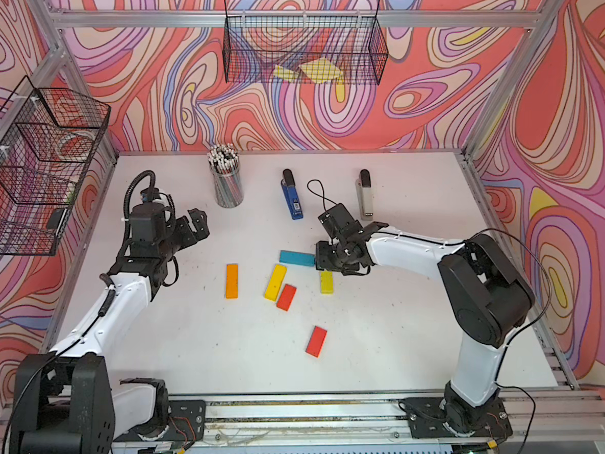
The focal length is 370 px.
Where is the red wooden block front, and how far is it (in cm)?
(313, 347), 83.8 cm
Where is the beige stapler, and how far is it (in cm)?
(365, 193), 107.8 cm
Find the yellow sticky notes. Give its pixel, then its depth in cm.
(322, 71), 92.9 cm
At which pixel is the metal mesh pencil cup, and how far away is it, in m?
(224, 160), 0.956 m
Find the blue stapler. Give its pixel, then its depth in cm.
(288, 182), 109.1 cm
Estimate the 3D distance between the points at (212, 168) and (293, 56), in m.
0.38
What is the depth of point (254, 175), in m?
1.22
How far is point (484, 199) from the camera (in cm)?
116.1
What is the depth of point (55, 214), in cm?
75.0
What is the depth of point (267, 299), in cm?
91.1
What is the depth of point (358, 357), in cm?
83.6
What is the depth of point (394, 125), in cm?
119.6
